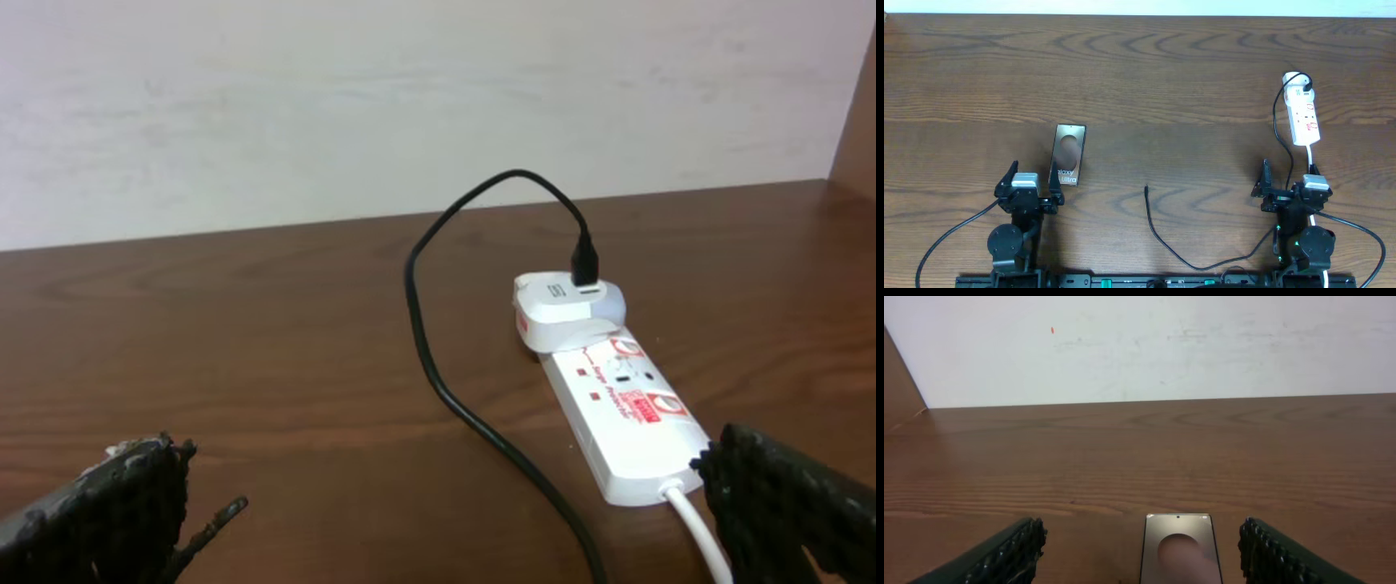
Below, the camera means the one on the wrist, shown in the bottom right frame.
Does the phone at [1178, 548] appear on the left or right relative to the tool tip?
right
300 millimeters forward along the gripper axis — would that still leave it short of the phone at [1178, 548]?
no
